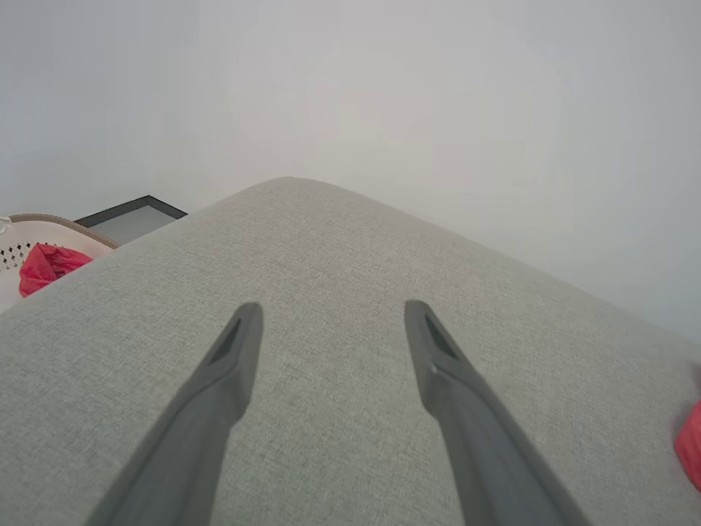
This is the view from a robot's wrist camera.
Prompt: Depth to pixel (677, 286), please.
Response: 642 mm.

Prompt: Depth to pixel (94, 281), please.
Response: 260 mm.

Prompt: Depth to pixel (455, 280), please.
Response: 365 mm.

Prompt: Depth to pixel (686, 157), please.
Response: 547 mm.

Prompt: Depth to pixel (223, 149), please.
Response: 827 mm.

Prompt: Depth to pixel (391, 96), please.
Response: 650 mm.

